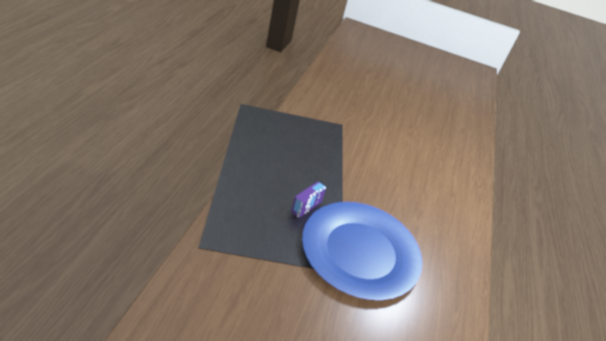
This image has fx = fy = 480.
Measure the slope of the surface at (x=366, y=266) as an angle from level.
0 degrees
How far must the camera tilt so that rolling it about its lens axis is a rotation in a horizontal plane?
50 degrees
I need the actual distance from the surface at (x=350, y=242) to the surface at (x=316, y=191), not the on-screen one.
14cm
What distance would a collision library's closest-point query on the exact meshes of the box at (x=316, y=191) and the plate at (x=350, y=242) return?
2cm
